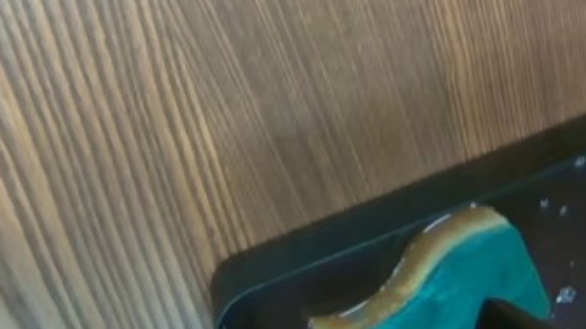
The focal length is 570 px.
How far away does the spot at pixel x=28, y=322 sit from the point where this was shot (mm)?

268

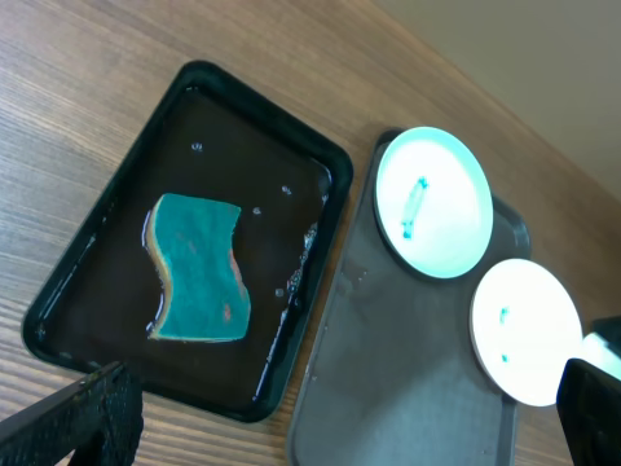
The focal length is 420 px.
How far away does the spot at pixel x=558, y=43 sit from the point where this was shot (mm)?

539

